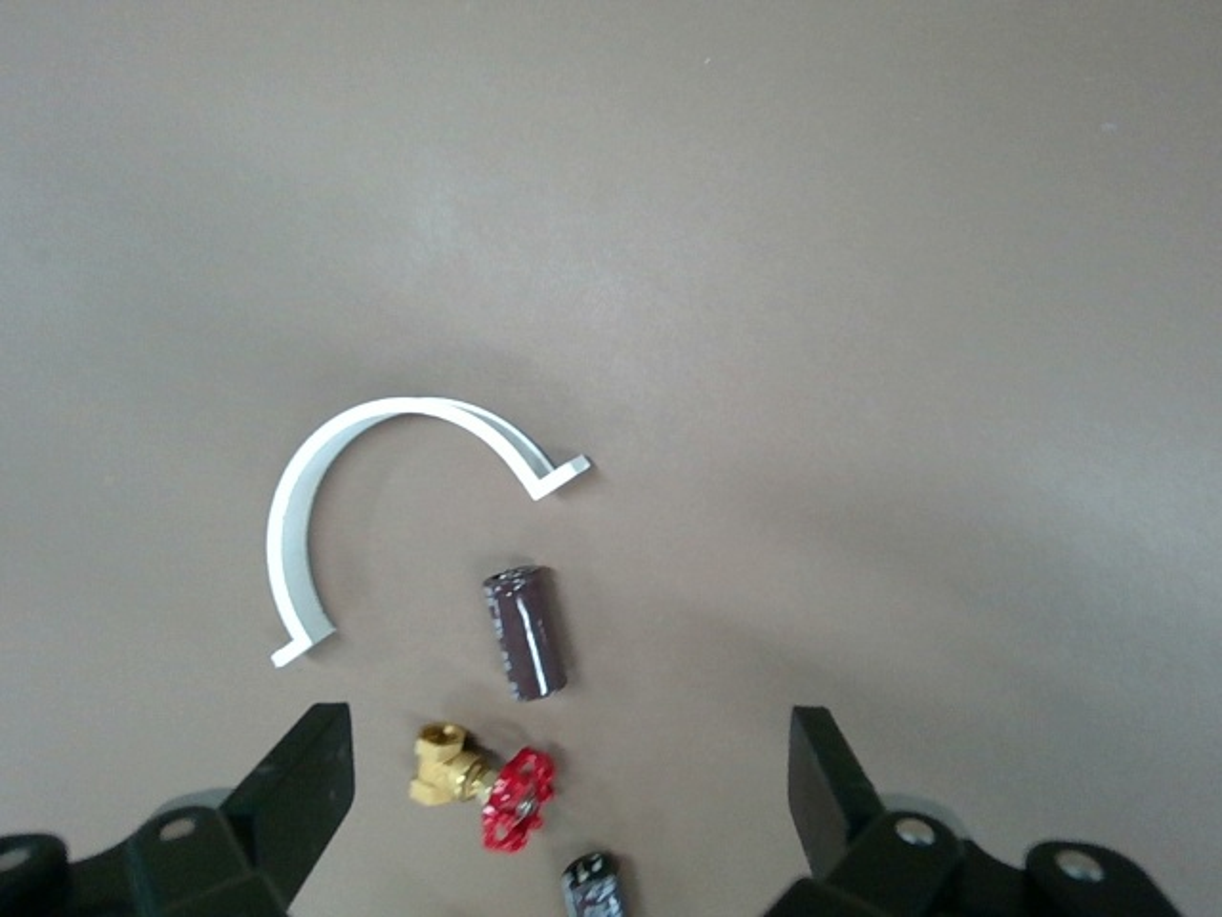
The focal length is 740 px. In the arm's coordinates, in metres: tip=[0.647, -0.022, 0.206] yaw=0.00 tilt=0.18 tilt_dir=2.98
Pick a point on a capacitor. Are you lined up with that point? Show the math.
Capacitor: pixel (526, 635)
Where the gripper would land: (673, 565)
Error right in the picture ≈ -0.071 m
Error up in the picture ≈ -0.031 m
Picture right, in the arm's axes = (cos(yaw), sin(yaw)) = (cos(0.00), sin(0.00)) = (1.000, 0.000)
Picture up, in the arm's axes = (-sin(yaw), cos(yaw)) = (0.000, 1.000)
Move = error right * picture right + error up * picture up = -0.071 * (1.000, 0.000) + (-0.031) * (0.000, 1.000) = (-0.071, -0.031) m
Goal = tip + move = (0.647, -0.022) + (-0.071, -0.031) = (0.576, -0.053) m
Distance to move = sqrt((-0.071)^2 + (-0.031)^2) = 0.077 m
Lined up (within 0.02 m)? 0.077 >= 0.02, so no
